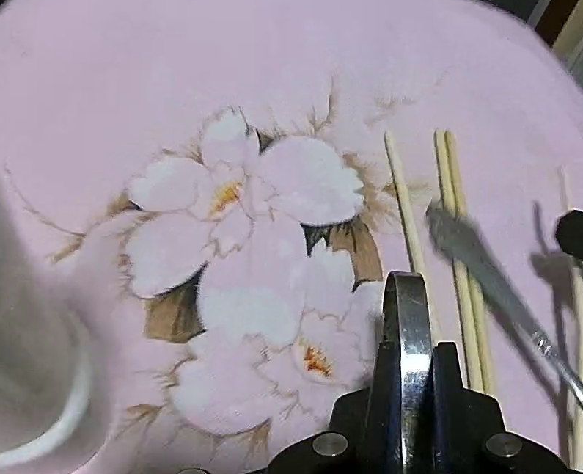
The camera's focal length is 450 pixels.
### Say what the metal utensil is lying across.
thin pale wooden sticks

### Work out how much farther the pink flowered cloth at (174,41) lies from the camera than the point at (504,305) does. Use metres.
0.077

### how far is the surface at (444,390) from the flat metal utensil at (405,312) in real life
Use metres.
0.031

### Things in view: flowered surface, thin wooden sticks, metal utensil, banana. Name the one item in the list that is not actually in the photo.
banana

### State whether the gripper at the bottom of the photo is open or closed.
it looks closed

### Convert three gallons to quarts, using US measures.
Three US gallons is twelve quarts.

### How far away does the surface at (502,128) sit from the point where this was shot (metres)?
0.243

